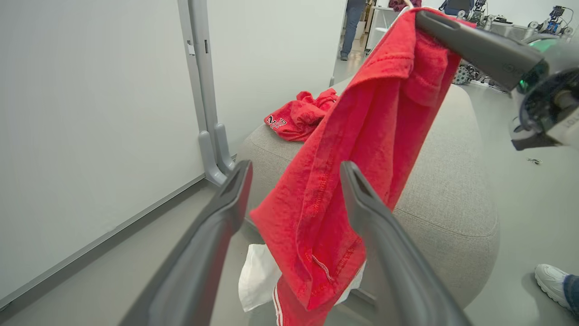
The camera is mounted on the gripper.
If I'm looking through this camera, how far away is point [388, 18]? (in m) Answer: Point [388, 18] sits about 3.090 metres away.
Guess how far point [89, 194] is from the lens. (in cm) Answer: Somewhere near 52.7 centimetres.
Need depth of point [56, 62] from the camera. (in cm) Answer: About 38.9 centimetres.
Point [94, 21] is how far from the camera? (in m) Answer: Its depth is about 0.413 metres.
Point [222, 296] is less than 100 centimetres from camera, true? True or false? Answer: true
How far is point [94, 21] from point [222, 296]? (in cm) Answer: Estimated: 67.2 centimetres.
